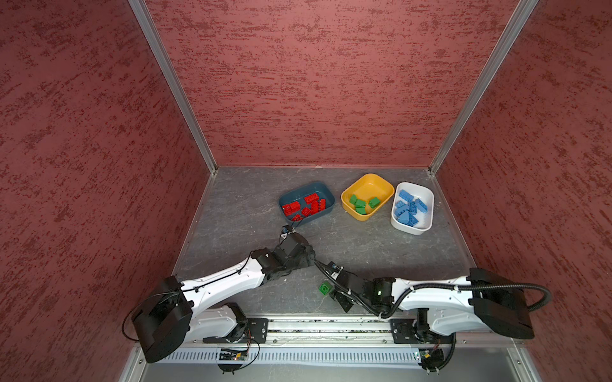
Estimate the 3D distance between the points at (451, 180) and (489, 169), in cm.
24.9
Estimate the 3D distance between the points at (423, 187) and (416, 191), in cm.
3.4
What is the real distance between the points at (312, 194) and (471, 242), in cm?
71.8
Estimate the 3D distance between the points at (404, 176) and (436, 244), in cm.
39.1
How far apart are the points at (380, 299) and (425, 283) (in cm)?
12.3
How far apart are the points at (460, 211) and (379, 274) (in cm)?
50.4
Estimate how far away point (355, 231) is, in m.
1.01
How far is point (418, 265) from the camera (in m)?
0.91
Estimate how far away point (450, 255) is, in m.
0.93
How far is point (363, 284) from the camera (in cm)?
63.4
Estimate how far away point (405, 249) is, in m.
0.95
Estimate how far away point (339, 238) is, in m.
0.98
